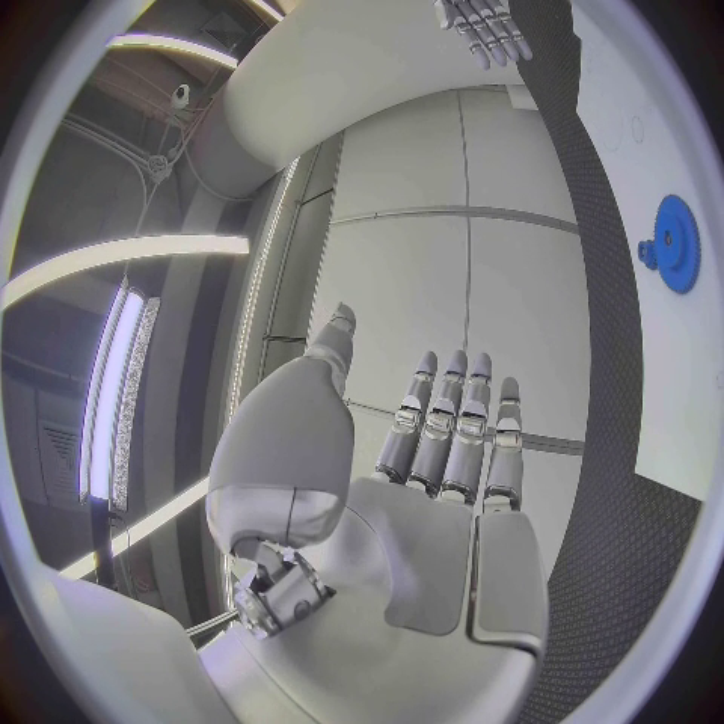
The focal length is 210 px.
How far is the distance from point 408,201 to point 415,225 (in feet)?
0.499

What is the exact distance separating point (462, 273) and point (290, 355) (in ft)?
4.057

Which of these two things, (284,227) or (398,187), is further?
(284,227)

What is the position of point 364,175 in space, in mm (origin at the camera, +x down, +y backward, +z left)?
(-1027, -1173, 9)

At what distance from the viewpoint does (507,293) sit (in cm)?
75.1

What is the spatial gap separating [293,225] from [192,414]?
1596 millimetres

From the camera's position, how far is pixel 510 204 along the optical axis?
2.481 ft

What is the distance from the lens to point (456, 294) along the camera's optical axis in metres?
0.851

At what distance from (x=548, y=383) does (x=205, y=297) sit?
2184mm

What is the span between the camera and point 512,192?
2.461 ft

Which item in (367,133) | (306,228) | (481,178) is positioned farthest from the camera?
(306,228)

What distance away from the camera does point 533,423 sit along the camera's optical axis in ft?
2.132

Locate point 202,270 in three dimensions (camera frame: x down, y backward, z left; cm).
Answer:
(-60.4, -128.0, 130.5)

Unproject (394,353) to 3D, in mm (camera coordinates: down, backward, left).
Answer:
(-41, -945, -134)

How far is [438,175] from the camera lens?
36.87 inches

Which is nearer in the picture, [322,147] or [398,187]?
[398,187]

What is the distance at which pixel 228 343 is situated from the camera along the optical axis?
51.69 inches

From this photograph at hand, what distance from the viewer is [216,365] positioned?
135.7 cm

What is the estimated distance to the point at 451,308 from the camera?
0.853 m

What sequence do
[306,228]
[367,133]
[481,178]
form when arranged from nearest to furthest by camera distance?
1. [481,178]
2. [367,133]
3. [306,228]

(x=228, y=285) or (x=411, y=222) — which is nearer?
(x=411, y=222)

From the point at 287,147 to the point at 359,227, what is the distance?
34.46 inches

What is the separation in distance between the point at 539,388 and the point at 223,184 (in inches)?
93.09
